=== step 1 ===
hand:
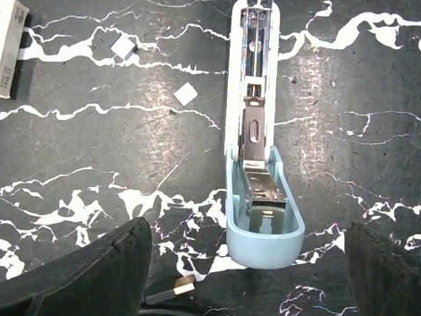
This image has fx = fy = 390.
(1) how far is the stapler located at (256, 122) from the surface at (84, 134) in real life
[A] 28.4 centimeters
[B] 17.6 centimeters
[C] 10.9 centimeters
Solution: C
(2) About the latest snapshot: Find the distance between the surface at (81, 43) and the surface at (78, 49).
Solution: 0.4 centimeters
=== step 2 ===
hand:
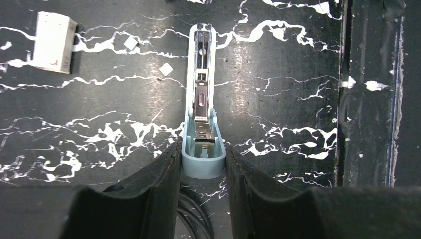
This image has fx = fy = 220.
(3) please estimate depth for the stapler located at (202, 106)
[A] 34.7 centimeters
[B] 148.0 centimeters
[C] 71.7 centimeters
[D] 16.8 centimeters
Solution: D
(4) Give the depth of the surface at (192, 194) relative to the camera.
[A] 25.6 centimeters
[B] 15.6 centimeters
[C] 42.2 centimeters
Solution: A
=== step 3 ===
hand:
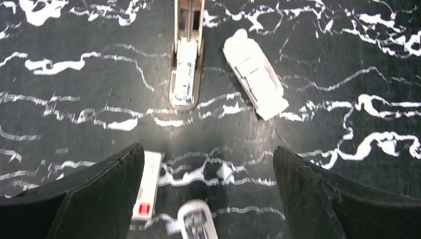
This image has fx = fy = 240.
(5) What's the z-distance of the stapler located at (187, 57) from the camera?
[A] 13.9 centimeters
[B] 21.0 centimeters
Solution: B
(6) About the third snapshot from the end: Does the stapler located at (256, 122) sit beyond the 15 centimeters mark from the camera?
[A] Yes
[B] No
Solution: A
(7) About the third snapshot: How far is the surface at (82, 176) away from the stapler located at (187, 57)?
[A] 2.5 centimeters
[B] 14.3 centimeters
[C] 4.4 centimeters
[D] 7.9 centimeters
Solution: B
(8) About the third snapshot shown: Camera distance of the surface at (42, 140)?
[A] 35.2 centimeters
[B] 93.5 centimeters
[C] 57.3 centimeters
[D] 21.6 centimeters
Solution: D
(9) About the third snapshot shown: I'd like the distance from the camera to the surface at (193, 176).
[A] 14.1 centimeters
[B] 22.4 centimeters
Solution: B
